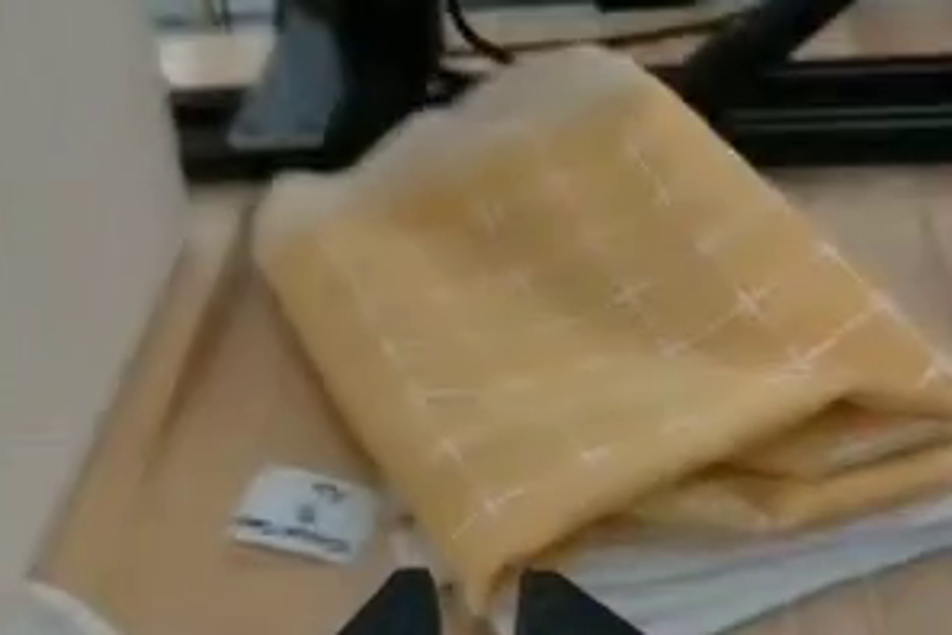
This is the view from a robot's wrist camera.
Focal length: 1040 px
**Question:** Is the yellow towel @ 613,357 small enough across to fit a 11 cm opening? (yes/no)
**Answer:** No

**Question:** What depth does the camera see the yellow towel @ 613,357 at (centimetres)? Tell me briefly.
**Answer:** The yellow towel @ 613,357 is at a depth of 38.6 cm.

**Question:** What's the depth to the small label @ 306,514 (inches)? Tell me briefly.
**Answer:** From where the picture was taken, the small label @ 306,514 is about 15.0 in away.

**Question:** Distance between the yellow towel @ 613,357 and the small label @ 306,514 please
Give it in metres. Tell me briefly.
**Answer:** The estimated distance from the small label @ 306,514 to the yellow towel @ 613,357 is 0.128 m.

